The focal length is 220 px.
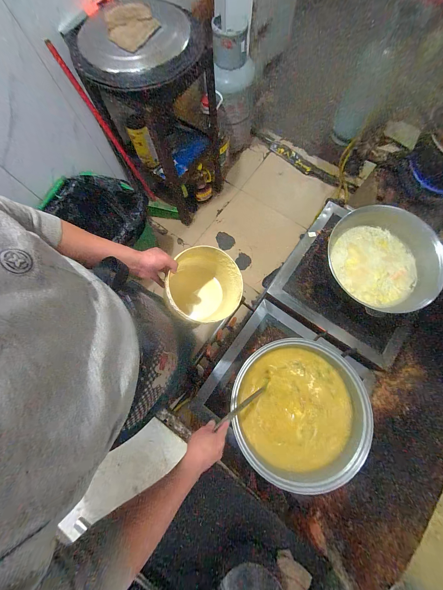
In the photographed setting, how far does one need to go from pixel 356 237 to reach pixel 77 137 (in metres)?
1.549

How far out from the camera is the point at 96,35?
746 mm

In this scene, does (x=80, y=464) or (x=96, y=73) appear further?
(x=96, y=73)

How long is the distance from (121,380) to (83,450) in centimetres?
8.5

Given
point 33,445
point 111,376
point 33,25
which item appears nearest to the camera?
point 33,445

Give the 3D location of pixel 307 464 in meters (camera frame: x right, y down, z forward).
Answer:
(0.288, 0.570, 0.726)

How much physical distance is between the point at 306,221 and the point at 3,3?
169.0cm

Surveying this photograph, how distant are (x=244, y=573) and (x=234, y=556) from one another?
4.2cm

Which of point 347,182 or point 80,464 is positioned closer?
point 80,464

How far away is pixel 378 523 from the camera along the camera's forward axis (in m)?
0.606

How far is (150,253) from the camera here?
0.538m

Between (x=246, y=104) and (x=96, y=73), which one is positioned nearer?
(x=96, y=73)

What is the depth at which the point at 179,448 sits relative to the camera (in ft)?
2.363

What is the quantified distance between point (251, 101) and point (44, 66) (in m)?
1.292

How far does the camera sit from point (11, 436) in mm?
169

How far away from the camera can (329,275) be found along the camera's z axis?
989 mm

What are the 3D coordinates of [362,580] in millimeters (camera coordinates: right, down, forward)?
(349, 709, 536)

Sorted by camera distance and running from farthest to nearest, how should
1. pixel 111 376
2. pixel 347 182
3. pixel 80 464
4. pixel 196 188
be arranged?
pixel 347 182
pixel 196 188
pixel 111 376
pixel 80 464

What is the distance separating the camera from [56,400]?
21.2 cm

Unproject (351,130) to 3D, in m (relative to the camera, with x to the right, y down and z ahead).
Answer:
(0.936, -1.189, 1.559)

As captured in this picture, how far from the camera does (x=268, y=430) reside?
0.777 m

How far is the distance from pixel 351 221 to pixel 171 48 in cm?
102.7

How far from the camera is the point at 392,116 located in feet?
4.282
